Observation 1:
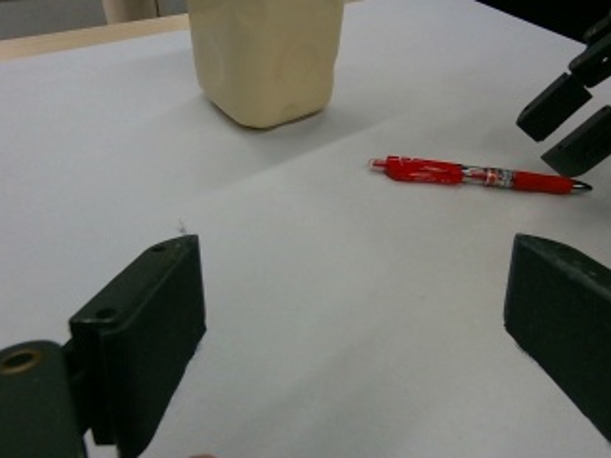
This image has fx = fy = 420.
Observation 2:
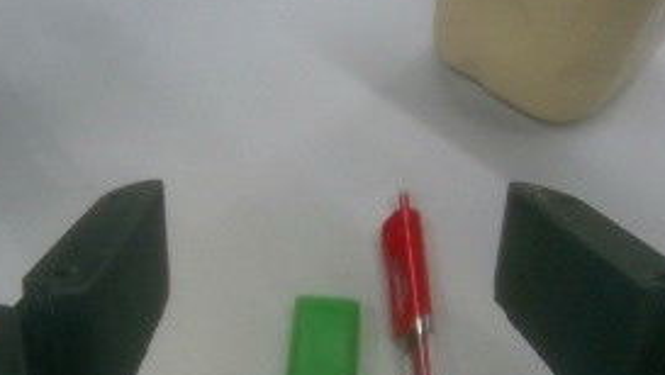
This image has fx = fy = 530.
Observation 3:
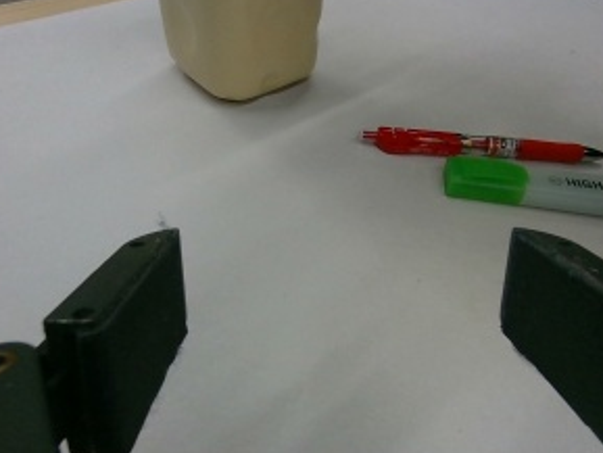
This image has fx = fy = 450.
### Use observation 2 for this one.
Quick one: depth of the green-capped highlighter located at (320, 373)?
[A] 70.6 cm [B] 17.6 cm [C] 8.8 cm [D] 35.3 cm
B

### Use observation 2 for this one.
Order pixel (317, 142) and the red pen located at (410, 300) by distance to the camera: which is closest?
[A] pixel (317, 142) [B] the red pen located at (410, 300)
B

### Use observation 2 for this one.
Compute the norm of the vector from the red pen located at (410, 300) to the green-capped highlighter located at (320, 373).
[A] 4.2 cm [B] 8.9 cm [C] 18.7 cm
A

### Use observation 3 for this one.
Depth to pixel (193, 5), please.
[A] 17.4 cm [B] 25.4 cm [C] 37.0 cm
B

